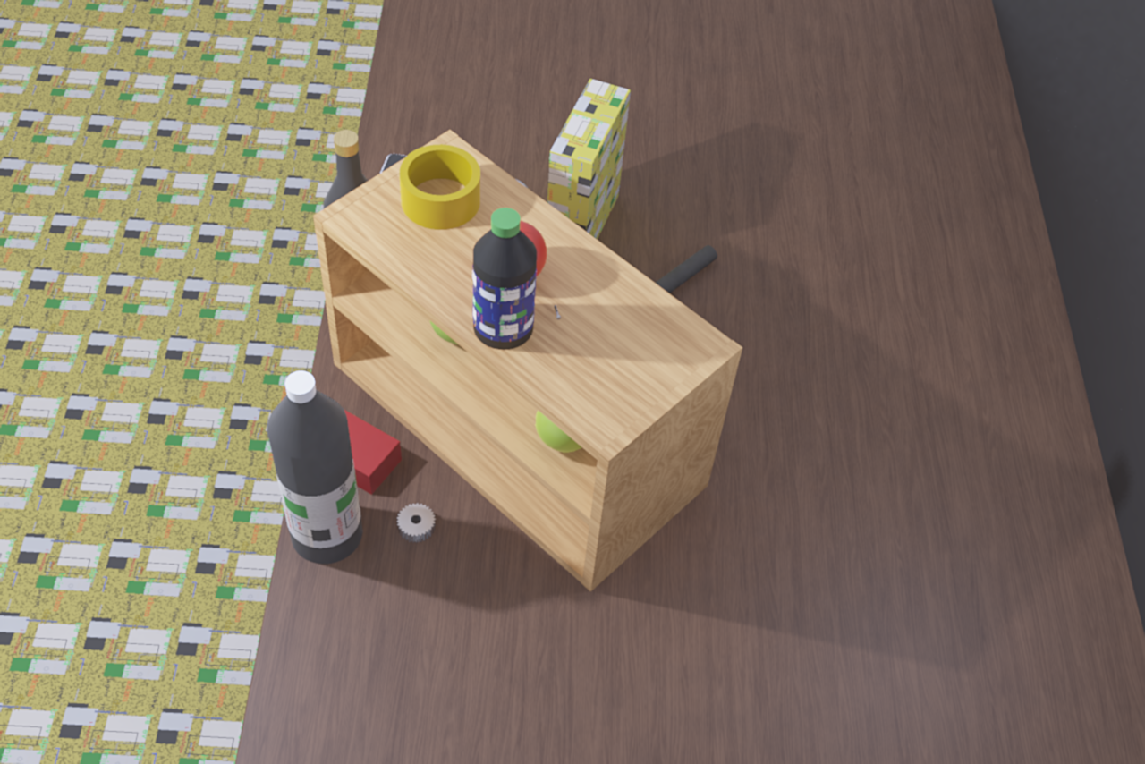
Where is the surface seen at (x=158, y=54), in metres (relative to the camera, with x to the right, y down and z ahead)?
(-1.079, -0.855, 3.497)

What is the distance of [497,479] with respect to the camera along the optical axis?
5.596 ft

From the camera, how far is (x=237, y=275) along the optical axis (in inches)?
120.48

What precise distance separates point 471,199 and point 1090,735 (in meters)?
0.95

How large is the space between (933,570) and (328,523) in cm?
74.8

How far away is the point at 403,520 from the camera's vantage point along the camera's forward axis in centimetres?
165.9

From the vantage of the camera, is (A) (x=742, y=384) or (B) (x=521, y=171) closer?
(A) (x=742, y=384)

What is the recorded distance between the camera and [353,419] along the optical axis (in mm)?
1714

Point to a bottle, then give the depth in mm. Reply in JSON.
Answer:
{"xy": [315, 471], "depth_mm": 1474}

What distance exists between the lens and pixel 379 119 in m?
2.11

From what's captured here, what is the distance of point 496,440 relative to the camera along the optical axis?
1579 mm

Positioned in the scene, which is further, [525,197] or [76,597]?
[76,597]

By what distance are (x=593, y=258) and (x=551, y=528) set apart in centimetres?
34.3

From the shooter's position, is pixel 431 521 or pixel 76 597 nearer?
pixel 431 521

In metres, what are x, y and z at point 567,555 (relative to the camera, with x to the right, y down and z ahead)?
(-0.006, 0.212, 1.645)

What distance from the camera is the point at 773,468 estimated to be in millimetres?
1757

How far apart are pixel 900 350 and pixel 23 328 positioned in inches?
77.39

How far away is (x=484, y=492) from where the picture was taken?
169.8cm
